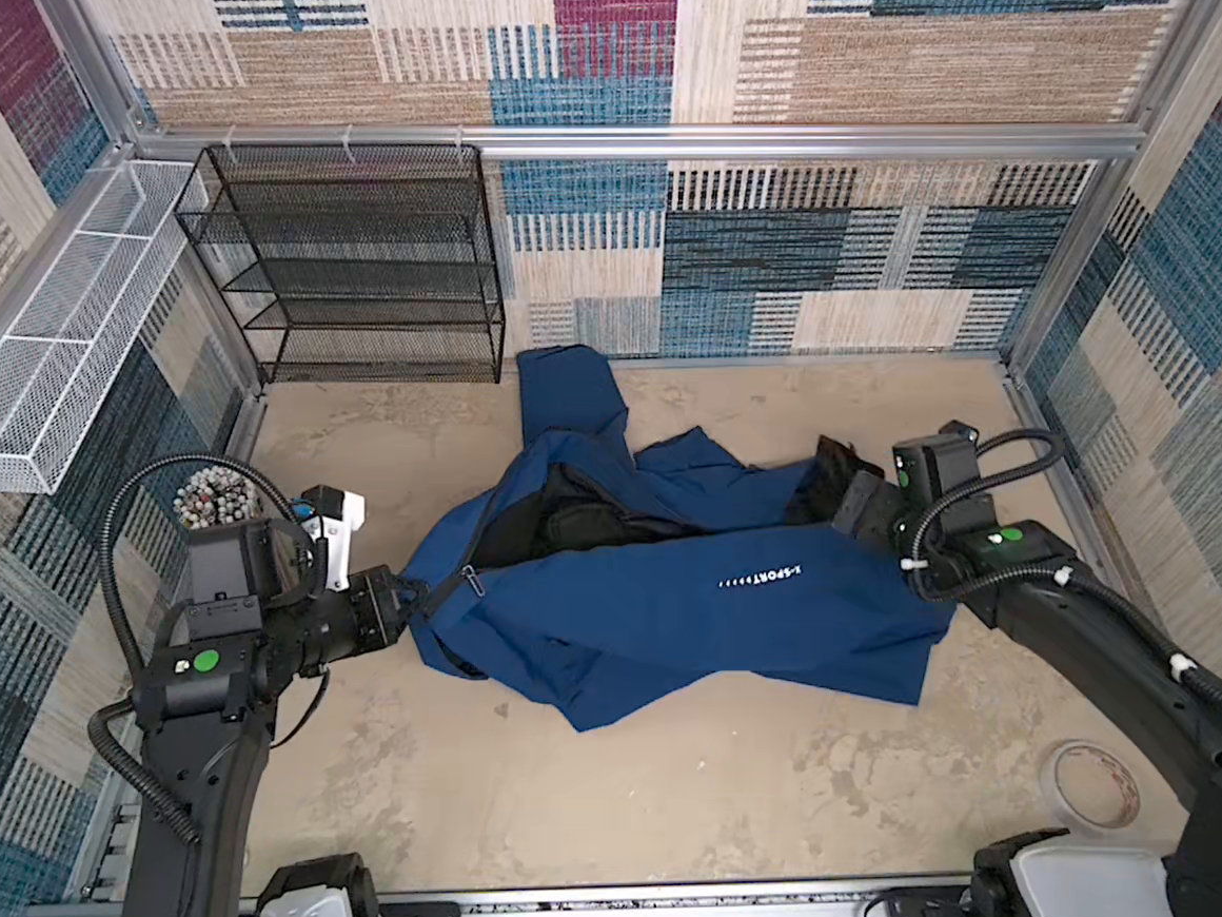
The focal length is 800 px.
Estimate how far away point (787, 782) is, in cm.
84.9
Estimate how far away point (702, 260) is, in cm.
113.2
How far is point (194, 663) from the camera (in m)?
0.515
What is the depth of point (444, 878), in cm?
79.2
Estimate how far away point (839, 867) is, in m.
0.802
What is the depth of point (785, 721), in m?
0.879
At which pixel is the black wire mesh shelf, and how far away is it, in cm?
(337, 262), 111.9 cm
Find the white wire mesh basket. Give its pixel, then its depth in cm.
(17, 428), 71.3 cm
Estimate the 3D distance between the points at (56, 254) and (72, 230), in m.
0.041
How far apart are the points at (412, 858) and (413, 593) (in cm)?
28.4
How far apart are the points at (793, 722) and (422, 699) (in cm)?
41.7
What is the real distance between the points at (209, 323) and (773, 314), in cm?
82.5
